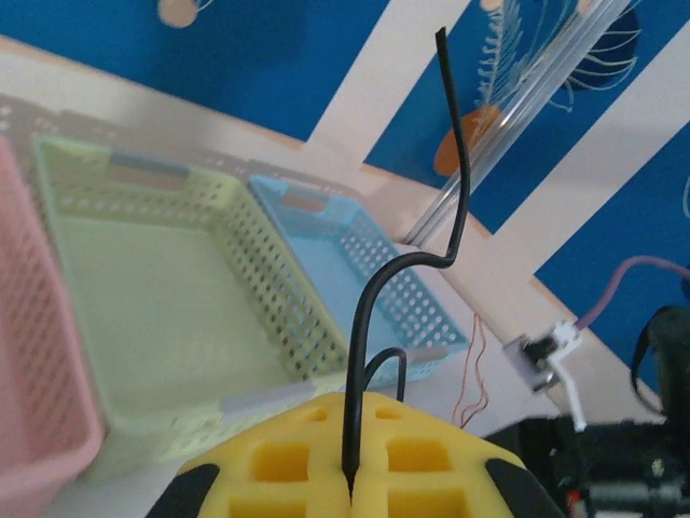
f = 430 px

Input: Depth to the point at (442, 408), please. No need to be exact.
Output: About 0.53 m.
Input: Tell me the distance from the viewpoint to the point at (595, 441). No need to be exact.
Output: About 0.27 m.
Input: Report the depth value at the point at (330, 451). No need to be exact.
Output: About 0.07 m.
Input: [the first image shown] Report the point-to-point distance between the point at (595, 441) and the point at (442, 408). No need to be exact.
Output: About 0.27 m.
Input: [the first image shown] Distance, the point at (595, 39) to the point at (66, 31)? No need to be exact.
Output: About 0.79 m.
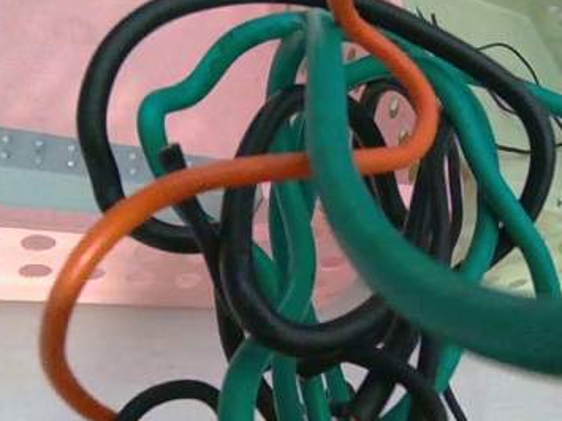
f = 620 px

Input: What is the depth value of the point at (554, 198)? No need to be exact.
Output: About 0.19 m.
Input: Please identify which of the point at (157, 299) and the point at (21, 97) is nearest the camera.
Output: The point at (157, 299).
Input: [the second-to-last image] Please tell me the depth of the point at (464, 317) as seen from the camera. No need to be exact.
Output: About 0.78 m.
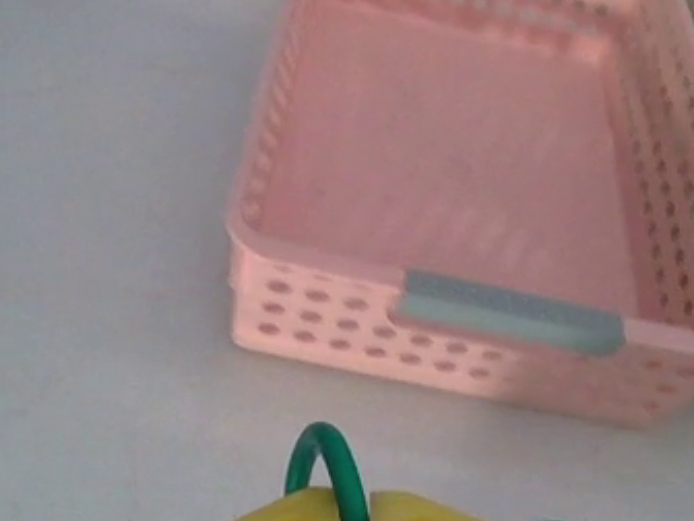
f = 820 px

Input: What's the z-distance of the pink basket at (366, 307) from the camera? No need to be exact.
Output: About 0.30 m.
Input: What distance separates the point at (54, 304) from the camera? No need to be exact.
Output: About 0.34 m.
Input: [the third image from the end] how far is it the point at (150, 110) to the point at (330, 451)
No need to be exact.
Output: About 0.50 m.
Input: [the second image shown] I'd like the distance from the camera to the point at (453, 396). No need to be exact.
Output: About 0.23 m.
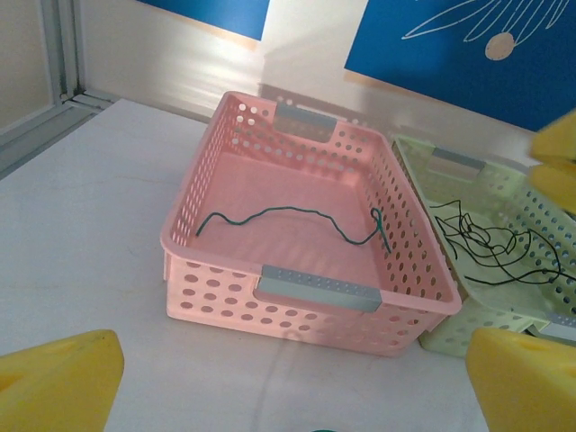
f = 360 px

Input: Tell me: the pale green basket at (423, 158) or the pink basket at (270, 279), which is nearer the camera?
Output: The pink basket.
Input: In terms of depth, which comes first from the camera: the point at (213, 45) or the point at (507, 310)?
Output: The point at (507, 310).
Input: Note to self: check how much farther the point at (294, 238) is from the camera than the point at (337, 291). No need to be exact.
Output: About 0.15 m.
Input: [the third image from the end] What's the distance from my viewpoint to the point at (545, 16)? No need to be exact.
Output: About 0.45 m.
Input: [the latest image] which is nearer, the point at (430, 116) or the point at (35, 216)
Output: The point at (35, 216).
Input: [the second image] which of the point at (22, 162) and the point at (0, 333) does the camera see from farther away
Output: The point at (0, 333).
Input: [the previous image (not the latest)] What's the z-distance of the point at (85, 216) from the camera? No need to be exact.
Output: About 0.37 m.
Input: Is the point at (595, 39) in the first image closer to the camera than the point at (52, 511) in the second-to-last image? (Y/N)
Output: N.
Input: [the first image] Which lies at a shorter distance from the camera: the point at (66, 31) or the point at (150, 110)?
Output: The point at (66, 31).
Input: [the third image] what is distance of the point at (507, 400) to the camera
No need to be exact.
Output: About 0.35 m.
